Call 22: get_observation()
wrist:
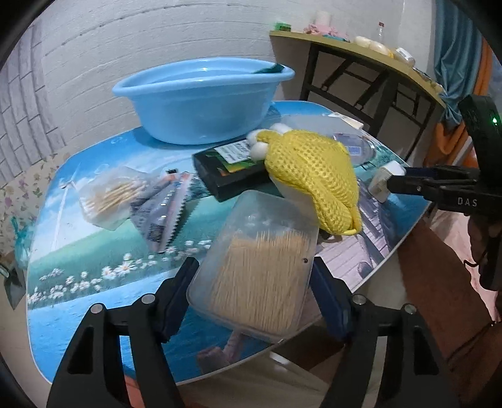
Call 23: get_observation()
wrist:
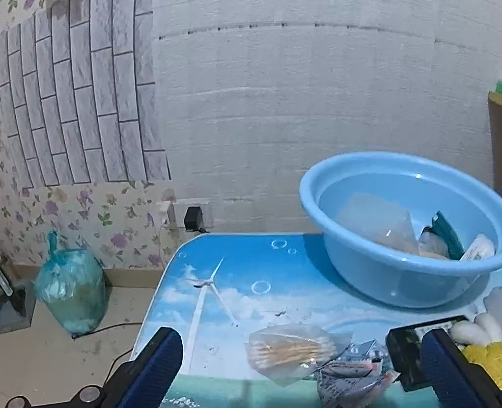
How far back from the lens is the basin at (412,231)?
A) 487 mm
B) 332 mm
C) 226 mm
C
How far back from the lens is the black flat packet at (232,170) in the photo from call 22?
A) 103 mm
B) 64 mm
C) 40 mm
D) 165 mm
D
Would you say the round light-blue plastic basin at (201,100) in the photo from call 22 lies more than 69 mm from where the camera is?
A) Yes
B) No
A
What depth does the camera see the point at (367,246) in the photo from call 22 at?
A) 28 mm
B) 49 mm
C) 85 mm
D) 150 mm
D
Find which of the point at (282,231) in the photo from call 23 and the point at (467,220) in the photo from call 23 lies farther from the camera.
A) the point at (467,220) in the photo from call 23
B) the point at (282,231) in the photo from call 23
B
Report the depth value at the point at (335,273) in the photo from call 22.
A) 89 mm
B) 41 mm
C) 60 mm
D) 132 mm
D
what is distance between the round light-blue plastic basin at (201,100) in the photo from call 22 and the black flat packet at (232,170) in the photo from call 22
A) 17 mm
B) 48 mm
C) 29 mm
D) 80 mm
D
